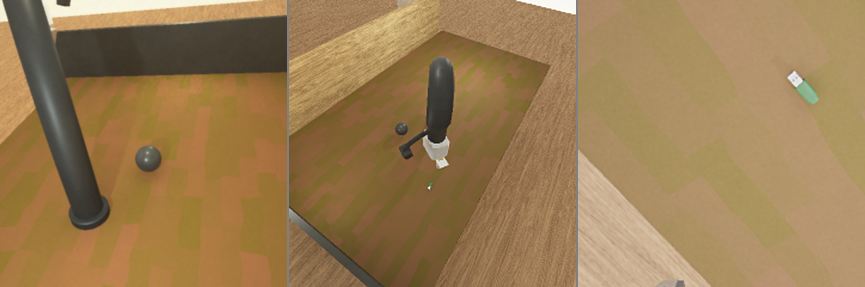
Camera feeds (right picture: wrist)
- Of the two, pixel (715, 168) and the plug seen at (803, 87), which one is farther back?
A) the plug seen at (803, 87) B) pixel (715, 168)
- B
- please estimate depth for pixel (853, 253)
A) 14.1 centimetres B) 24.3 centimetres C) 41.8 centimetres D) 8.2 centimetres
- C
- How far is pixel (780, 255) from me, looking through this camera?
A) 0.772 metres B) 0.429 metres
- B
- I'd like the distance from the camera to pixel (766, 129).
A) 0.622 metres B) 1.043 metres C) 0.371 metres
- C
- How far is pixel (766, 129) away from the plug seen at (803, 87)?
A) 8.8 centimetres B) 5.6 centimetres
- B
